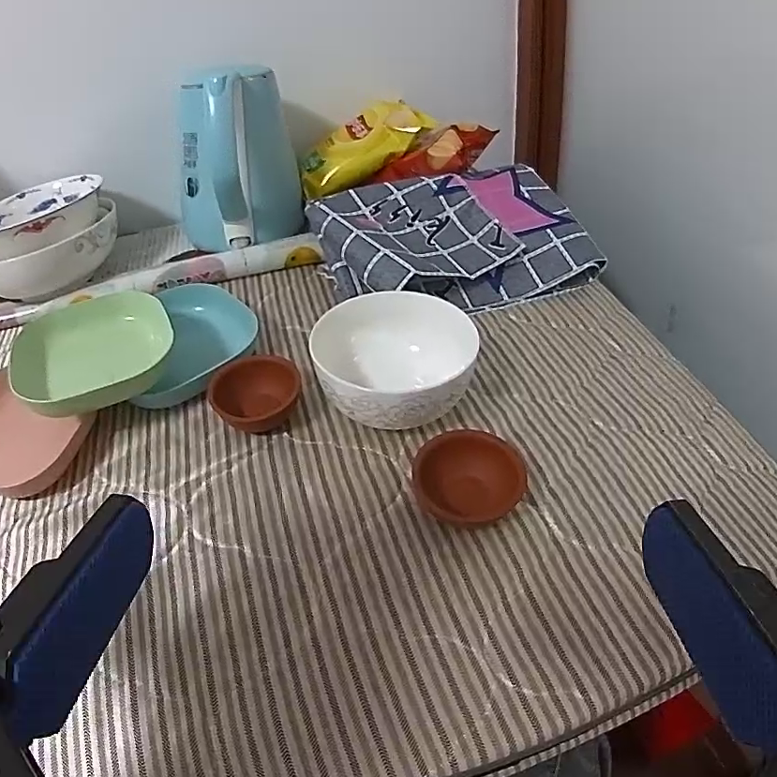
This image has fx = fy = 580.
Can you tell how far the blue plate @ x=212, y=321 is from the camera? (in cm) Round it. 52 centimeters
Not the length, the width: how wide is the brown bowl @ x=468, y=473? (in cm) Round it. 7 centimeters
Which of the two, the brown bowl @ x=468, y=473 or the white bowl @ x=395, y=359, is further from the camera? the white bowl
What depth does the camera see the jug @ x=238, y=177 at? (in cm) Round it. 53 centimeters
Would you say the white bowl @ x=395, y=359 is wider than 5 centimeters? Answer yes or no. yes
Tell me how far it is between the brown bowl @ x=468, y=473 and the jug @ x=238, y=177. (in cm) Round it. 36 centimeters
